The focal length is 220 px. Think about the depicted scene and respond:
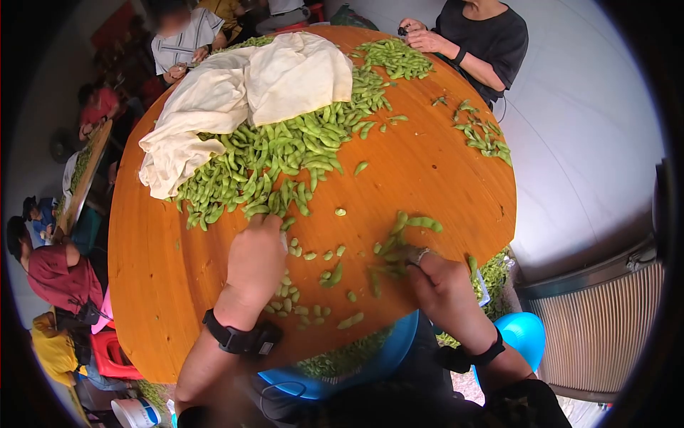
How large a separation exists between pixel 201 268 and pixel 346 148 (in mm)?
343

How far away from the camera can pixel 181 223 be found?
0.363 metres

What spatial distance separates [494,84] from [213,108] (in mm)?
832

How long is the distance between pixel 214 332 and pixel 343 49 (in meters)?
0.774

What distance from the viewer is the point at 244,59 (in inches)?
16.32

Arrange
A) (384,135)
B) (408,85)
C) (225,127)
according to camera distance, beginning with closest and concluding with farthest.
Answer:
1. (225,127)
2. (384,135)
3. (408,85)

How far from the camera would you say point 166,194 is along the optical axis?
1.157 feet

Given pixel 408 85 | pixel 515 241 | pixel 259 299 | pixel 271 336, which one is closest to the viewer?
pixel 259 299

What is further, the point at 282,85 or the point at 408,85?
the point at 408,85

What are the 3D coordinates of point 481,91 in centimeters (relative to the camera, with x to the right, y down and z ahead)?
(55.0, -47.0, 61.0)

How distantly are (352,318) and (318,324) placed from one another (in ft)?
0.159

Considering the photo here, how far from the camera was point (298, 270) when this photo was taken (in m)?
0.314

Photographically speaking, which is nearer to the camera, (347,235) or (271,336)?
(271,336)

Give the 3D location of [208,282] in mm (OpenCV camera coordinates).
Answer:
(-223, 118, 316)

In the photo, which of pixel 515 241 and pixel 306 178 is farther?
pixel 515 241

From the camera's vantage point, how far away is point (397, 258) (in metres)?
0.301

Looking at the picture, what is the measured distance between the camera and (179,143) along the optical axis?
0.299 m

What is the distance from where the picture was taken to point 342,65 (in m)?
0.340

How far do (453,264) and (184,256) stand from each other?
17.17 inches

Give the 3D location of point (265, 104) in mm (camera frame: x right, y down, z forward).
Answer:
(-123, -186, 326)

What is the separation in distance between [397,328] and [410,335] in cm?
4.5

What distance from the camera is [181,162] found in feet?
1.056

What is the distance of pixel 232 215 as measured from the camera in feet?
1.181
